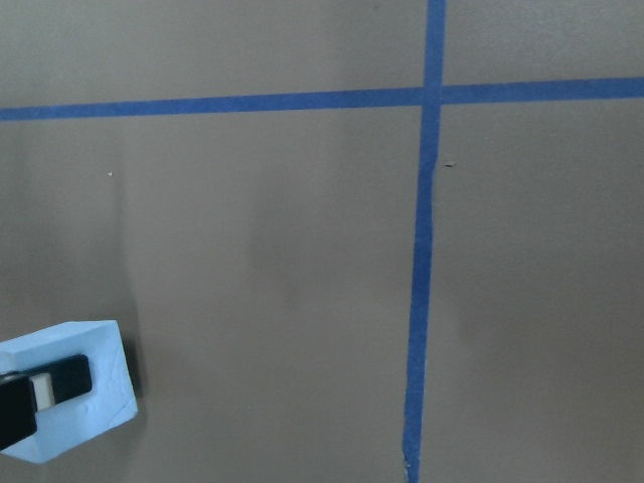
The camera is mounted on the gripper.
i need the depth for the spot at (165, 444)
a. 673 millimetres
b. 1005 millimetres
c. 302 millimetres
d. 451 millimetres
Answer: c. 302 millimetres
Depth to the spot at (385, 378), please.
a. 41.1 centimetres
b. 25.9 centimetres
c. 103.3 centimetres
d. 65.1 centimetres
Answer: b. 25.9 centimetres
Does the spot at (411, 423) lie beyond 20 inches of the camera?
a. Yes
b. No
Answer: b. No
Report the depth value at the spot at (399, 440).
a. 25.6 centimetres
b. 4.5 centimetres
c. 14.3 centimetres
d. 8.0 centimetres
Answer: a. 25.6 centimetres
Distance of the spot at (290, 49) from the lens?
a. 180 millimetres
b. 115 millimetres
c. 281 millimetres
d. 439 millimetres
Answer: c. 281 millimetres
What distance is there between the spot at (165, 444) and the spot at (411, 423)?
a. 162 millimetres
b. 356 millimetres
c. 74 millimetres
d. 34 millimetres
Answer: a. 162 millimetres
